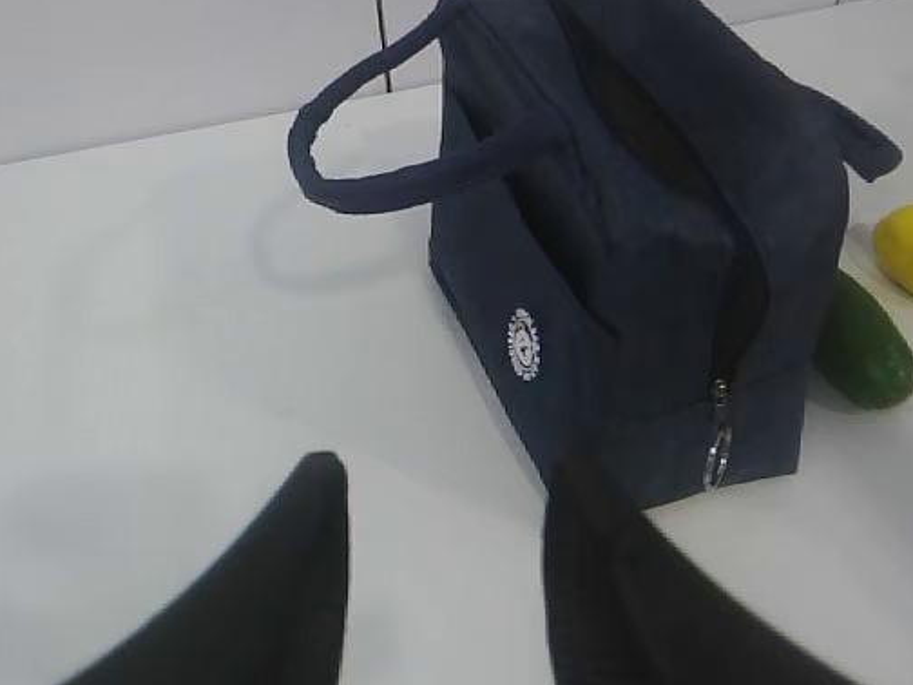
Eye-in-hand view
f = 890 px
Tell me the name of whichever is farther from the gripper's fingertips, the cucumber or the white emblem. The cucumber
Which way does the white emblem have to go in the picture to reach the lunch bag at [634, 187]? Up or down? Up
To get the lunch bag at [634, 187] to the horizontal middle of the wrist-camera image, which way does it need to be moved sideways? Left
